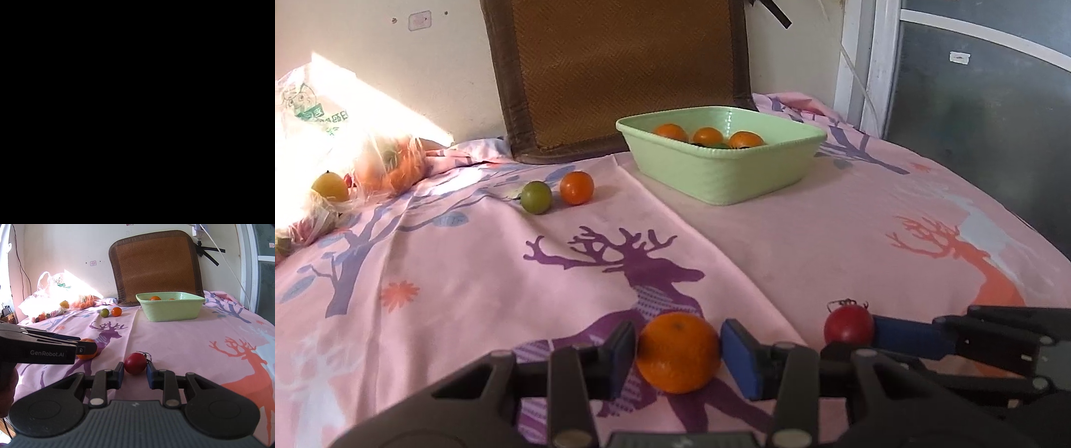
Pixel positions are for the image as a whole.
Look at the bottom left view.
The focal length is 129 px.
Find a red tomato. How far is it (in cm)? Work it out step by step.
Pixel: (135, 363)
Edge pixels: (128, 373), (142, 354)
Apparent span = √((142 − 128)² + (373 − 354)²) = 24 px
Real span ≈ 2.6 cm
Depth = focal length × real span / apparent span = 129 × 2.6 / 24 = 14.0 cm
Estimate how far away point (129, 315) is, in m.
0.370
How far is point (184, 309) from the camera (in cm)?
27.4
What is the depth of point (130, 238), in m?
0.447
